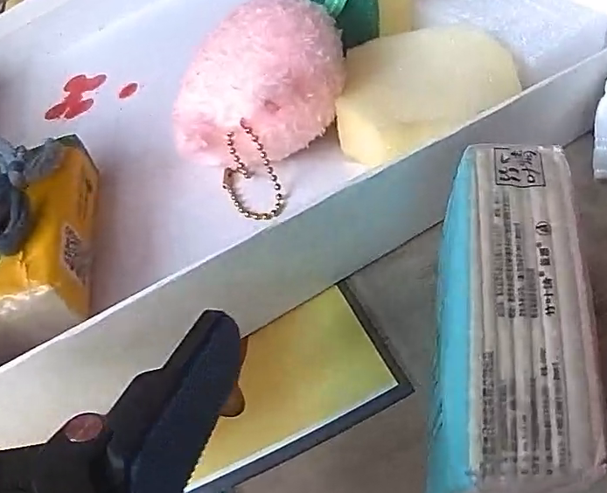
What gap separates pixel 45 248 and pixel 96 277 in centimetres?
2.8

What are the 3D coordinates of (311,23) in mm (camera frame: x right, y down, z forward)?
(1, -71, 164)

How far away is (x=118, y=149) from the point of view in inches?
8.51

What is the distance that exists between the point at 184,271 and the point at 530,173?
0.08 m

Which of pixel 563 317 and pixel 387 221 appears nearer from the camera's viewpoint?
pixel 563 317

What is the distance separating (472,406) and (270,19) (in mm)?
137

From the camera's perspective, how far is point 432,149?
5.06 inches

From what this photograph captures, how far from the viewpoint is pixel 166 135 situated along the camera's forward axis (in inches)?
8.42

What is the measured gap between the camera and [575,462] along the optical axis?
2.69 inches

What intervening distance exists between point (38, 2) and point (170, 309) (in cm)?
24.6

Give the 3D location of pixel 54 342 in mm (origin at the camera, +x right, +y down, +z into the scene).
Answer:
(-59, 23, 116)

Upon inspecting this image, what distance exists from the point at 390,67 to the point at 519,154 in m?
0.08

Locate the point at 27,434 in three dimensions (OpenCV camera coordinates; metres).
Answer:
(-0.082, 0.055, 0.135)

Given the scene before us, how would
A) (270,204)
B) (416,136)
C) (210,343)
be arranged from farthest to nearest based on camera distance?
1. (270,204)
2. (416,136)
3. (210,343)

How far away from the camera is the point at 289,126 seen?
0.534 ft

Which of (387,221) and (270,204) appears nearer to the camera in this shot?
(387,221)

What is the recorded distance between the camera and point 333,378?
5.49 inches

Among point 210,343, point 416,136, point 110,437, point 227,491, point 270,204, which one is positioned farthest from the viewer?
point 270,204

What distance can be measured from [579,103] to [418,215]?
64 mm

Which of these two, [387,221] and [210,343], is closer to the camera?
[210,343]

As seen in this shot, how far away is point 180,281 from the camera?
120 mm

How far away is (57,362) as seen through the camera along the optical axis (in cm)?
12.1

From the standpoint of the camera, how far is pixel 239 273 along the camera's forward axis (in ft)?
0.42
